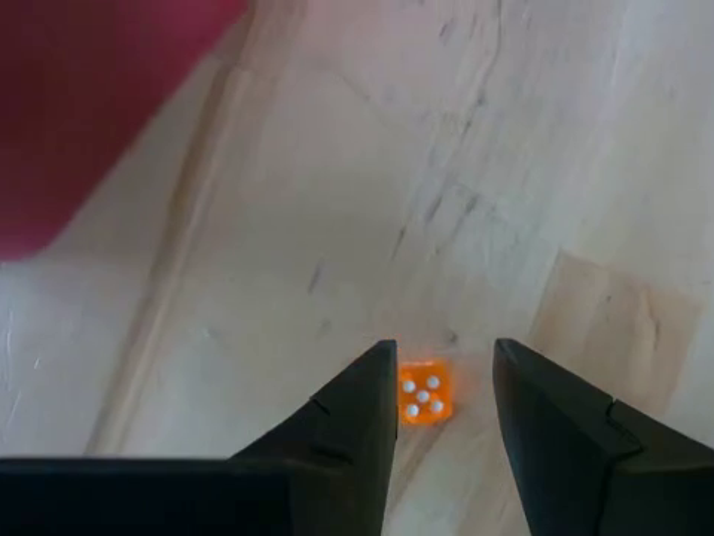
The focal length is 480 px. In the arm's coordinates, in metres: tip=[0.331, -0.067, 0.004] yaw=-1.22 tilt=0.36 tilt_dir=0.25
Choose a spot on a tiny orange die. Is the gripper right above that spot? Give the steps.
Tiny orange die: pixel (424, 393)
Where the gripper would land: (440, 344)
Error right in the image ≈ -0.005 m
Error up in the image ≈ -0.011 m
Image right, in the arm's axes = (cos(yaw), sin(yaw)) = (cos(-1.22), sin(-1.22)) = (0.344, -0.939)
Image up, in the arm's axes = (-sin(yaw), cos(yaw)) = (0.939, 0.344)
Move = error right × image right + error up × image up = -0.005 × (0.344, -0.939) + (-0.011) × (0.939, 0.344) = (-0.012, 0.001) m
Target = tip + move = (0.331, -0.067) + (-0.012, 0.001) = (0.319, -0.066) m
Length of the move = √((-0.012)² + 0.001²) = 0.012 m
Lined up (within 0.02 m)? 0.012 < 0.02, so yes
